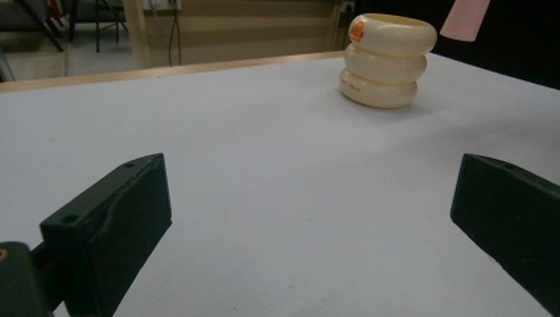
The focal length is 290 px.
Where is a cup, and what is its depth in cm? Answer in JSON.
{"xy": [386, 60], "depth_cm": 33.2}
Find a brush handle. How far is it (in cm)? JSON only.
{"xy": [464, 17], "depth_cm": 25.8}
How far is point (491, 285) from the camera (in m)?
0.168
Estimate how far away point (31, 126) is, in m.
0.263
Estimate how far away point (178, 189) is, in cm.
21.2
